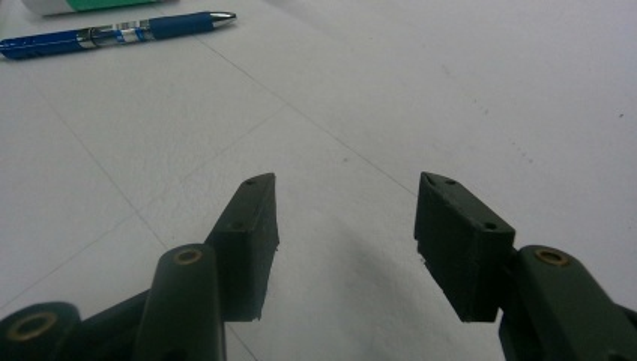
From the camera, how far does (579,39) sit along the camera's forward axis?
21.1 centimetres

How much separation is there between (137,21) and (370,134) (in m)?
0.165

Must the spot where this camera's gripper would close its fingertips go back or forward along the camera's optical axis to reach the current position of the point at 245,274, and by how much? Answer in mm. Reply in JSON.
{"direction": "back", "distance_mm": 40}

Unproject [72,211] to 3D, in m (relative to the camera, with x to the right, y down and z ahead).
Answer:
(-0.109, 0.014, 0.145)

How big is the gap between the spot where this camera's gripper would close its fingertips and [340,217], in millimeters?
32

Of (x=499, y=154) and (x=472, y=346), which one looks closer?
(x=472, y=346)

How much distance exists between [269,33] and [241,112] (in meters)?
0.071

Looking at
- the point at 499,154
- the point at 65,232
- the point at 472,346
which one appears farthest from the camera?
the point at 499,154

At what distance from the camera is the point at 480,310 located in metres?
0.073

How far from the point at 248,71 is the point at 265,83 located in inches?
0.60

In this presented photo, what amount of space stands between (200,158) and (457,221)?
0.124 m

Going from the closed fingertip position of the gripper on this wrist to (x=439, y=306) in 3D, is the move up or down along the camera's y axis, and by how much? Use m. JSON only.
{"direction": "down", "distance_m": 0.041}

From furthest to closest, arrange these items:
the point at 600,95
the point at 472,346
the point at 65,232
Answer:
1. the point at 600,95
2. the point at 65,232
3. the point at 472,346

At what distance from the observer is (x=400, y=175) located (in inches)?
6.09

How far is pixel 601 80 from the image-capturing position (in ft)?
0.623

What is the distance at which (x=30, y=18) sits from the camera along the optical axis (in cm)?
22.6

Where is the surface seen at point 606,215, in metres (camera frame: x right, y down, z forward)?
(0.127, 0.016, 0.143)

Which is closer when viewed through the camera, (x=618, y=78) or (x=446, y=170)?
(x=446, y=170)

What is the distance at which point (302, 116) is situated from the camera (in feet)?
0.573

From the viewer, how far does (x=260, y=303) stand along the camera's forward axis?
0.257ft

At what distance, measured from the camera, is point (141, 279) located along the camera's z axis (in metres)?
0.128

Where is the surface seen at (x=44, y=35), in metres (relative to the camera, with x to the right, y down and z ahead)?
(-0.168, -0.089, 0.199)

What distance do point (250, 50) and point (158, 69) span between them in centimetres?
5.6

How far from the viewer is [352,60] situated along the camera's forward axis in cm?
19.9

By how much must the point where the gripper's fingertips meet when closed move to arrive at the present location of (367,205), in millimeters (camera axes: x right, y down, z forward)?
(13, 5, 34)

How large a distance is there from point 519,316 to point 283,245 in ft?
0.295
